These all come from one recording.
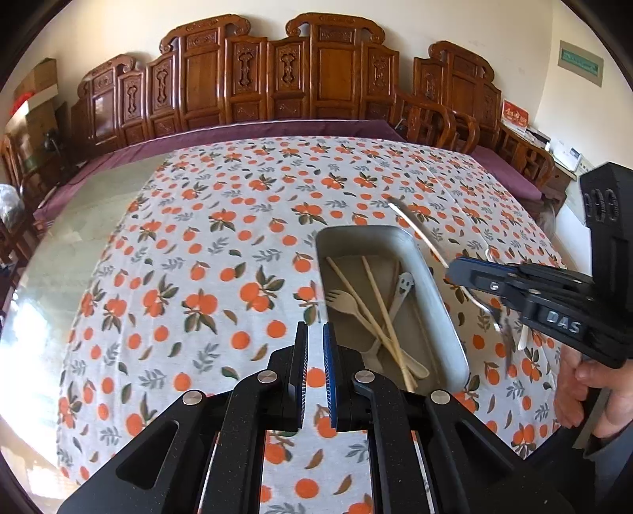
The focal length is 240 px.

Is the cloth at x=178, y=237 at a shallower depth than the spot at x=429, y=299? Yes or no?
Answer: no
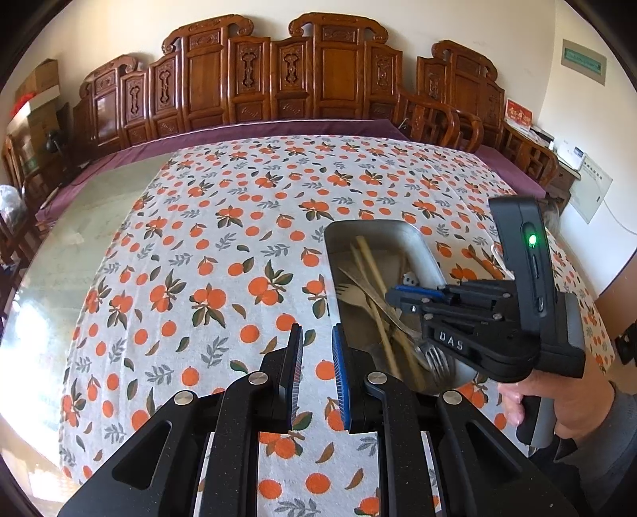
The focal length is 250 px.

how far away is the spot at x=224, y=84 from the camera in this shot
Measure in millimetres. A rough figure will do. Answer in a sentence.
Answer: I'd say 931 millimetres.
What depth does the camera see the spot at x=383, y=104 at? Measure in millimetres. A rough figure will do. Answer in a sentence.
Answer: The depth is 1078 millimetres.
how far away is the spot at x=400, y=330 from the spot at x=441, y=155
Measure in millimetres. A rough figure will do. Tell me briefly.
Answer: About 623 millimetres, straight-line.
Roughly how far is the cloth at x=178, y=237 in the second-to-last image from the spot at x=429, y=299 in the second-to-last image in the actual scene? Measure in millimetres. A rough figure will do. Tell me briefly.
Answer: About 364 millimetres apart.
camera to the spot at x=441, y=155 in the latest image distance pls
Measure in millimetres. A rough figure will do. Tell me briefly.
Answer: Depth: 616 millimetres.
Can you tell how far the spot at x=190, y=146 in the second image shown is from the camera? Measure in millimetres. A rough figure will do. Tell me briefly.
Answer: 876 millimetres.
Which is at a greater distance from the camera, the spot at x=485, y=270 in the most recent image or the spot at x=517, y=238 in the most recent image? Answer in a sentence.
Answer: My answer is the spot at x=485, y=270 in the most recent image.
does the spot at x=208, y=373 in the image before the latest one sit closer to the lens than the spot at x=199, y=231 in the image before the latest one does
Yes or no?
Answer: yes
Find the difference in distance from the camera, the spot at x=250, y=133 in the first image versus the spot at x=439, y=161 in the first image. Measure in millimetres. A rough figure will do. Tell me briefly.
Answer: 344 millimetres.
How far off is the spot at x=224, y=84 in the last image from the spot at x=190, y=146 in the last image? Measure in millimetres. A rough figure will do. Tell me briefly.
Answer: Looks like 425 millimetres.
